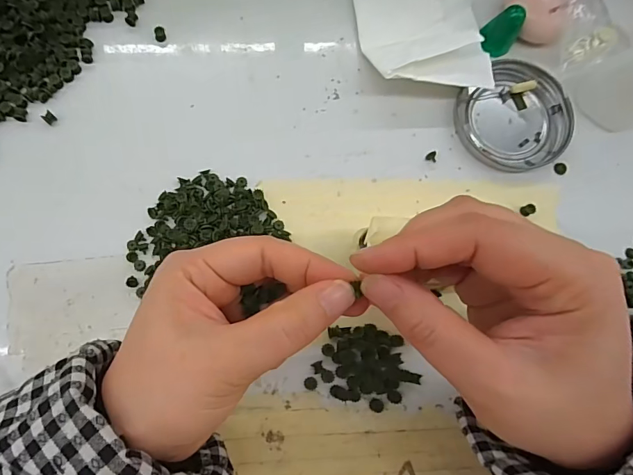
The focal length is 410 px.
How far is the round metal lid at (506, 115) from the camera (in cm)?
28.3
